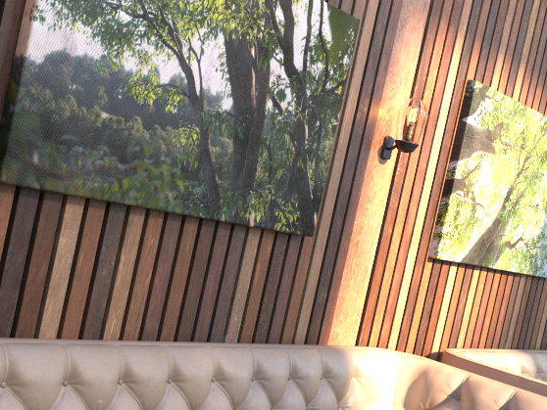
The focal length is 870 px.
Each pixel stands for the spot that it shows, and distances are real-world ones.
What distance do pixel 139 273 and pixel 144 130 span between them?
56 cm

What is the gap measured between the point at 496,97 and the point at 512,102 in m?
0.20

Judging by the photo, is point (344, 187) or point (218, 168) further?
point (344, 187)

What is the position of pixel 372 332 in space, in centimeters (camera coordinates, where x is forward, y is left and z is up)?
(454, -51, -66)

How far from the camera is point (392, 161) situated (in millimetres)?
4431

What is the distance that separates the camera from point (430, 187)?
473 cm

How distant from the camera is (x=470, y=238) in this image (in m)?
5.04

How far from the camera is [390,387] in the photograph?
14.1 feet

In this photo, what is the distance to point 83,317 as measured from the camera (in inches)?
122

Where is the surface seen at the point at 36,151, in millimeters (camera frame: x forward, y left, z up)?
(2730, 756, 172)

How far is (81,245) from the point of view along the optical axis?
118 inches

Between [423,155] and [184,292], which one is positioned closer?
[184,292]

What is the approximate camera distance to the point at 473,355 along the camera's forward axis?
5.07 m

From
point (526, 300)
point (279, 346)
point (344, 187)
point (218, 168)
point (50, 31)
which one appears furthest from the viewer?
point (526, 300)

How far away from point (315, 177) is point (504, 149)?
178 cm

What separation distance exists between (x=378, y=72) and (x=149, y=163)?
152 centimetres

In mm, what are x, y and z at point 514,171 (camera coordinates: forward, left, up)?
(5309, -1438, 199)

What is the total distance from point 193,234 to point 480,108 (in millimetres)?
2156

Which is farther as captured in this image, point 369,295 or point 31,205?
point 369,295

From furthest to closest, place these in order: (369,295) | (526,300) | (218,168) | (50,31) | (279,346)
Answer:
(526,300) → (369,295) → (279,346) → (218,168) → (50,31)

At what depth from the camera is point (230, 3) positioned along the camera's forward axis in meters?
3.27

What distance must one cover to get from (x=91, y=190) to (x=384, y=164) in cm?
188

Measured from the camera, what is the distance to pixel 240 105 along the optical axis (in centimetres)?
341
